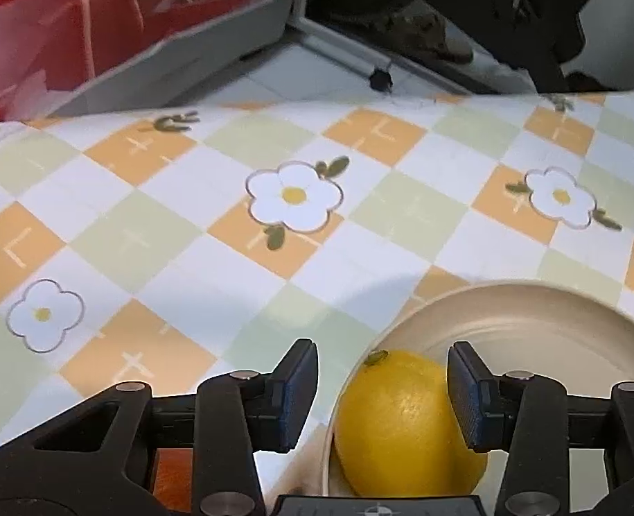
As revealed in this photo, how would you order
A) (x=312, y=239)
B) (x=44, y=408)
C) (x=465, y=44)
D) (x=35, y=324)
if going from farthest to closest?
1. (x=465, y=44)
2. (x=312, y=239)
3. (x=35, y=324)
4. (x=44, y=408)

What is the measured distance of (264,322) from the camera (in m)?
0.252

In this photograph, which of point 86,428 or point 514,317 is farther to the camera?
point 514,317

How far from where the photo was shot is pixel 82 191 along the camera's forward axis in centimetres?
29.0

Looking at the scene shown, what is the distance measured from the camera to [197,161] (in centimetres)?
31.4

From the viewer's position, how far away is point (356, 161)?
0.328 meters

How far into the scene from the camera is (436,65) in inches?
49.01

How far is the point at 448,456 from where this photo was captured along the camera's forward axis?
0.484 ft

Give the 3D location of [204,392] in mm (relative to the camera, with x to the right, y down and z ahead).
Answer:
(-24, 28, 103)

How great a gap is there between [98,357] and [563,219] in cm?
28.9

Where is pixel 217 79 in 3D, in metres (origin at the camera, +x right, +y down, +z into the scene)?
(-0.242, -0.414, 1.156)

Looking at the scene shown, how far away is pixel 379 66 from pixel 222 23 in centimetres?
40.3

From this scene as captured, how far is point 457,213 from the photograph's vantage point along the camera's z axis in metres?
0.308

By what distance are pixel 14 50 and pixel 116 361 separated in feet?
2.095

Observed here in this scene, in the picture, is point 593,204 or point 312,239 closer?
point 312,239

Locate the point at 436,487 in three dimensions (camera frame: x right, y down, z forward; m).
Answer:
(0.035, 0.071, 0.145)

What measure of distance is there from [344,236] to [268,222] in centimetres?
4.3

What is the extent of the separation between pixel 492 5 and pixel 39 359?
3.678 ft

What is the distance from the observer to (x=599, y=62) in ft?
3.810

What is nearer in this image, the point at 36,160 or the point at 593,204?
the point at 36,160

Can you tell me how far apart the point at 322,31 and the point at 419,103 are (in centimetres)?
94.5

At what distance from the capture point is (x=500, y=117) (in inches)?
14.94

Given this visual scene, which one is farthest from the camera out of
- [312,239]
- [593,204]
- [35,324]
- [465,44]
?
[465,44]
